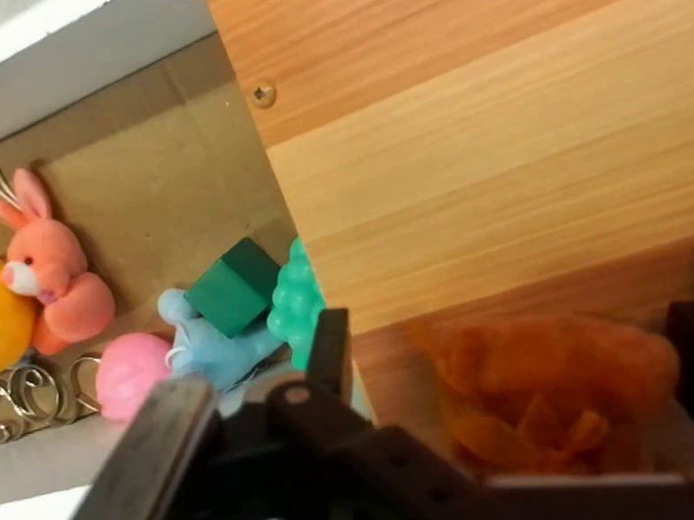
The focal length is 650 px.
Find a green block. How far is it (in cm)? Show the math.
Location: (229, 293)
Edges: (207, 319), (269, 257)
Apparent size = √((269 - 207)² + (319 - 257)²) = 88 px
Actual size ≈ 3.7 cm
Depth = focal length · actual size / apparent size = 650 · 3.7 / 88 = 27.3 cm
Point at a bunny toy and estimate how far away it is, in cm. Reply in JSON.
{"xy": [47, 273], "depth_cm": 29.9}
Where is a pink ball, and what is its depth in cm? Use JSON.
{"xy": [130, 371], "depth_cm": 29.6}
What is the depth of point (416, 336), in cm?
18.2
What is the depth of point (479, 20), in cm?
15.9
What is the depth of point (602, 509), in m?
0.091
